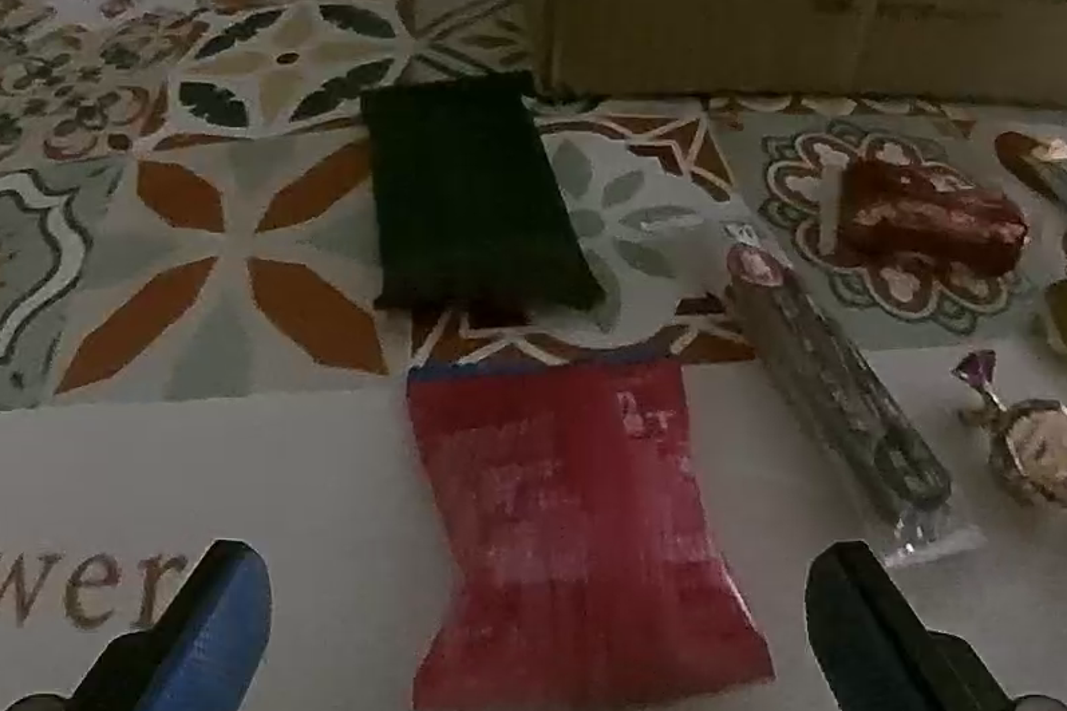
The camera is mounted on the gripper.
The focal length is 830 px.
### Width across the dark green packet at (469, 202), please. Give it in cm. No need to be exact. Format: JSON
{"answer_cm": 5}

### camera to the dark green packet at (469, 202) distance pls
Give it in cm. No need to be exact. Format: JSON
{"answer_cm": 20}

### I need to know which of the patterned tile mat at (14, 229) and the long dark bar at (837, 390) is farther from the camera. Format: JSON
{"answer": "patterned tile mat"}

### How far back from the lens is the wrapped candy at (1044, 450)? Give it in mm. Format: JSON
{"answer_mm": 146}

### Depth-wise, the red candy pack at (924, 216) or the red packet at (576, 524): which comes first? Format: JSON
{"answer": "red packet"}

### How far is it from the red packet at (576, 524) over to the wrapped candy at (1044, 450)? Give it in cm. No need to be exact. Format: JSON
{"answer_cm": 10}

